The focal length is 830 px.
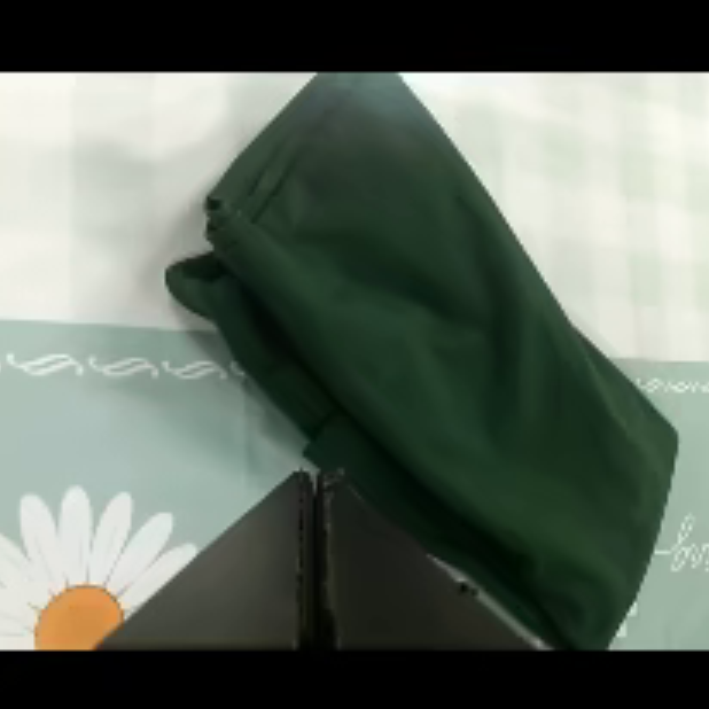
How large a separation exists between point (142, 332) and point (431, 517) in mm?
182

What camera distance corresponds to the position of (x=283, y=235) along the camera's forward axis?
0.402 metres

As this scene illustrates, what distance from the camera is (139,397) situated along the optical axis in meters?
0.364

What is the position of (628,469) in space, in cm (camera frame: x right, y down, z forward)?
(16.3, 6.9, 49.8)

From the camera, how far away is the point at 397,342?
425mm

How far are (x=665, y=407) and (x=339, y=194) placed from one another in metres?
0.294

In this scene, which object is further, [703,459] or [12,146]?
[703,459]

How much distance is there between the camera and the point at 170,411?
0.371m

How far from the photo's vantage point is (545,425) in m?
0.472

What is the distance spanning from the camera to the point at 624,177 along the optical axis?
0.582 metres

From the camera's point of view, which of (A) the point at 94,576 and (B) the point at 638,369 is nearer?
(A) the point at 94,576

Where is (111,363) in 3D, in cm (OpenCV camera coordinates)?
(-10.6, 0.4, 35.9)

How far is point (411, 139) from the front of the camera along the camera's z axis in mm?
450

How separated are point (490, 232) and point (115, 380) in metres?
0.219

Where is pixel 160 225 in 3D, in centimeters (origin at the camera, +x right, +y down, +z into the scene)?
(-9.0, -6.0, 38.1)

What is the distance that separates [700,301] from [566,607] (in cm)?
26.6

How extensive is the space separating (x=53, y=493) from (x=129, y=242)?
0.381ft

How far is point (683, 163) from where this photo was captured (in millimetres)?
621

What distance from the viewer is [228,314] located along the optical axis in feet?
1.280

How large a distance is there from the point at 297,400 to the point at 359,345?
41mm
